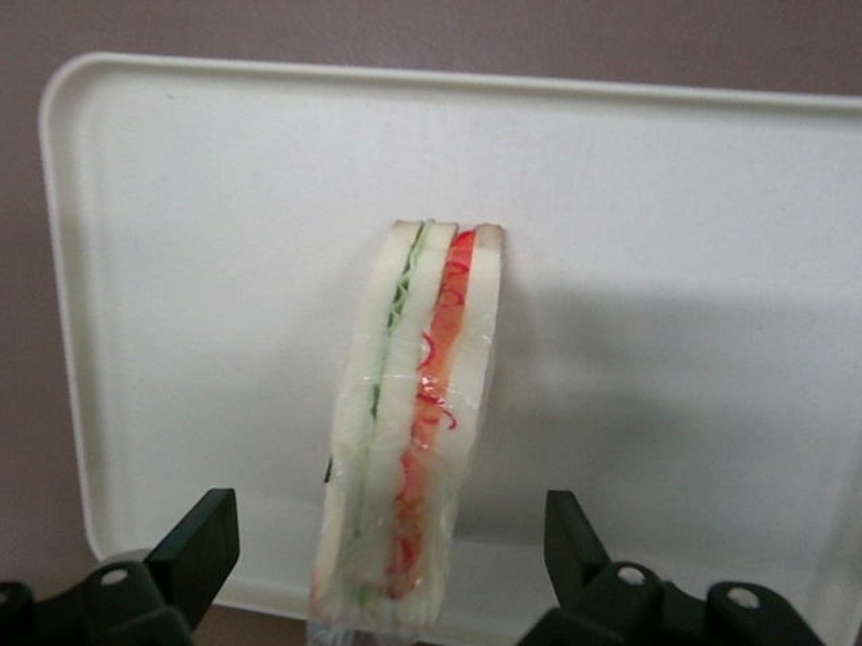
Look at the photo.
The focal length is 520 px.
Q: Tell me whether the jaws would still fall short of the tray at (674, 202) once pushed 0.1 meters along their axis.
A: no
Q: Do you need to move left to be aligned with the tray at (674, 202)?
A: no
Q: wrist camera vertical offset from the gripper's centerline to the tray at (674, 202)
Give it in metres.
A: On the wrist cam picture, the tray at (674, 202) is away from where the fingers aim, vertically, by 0.094 meters up.
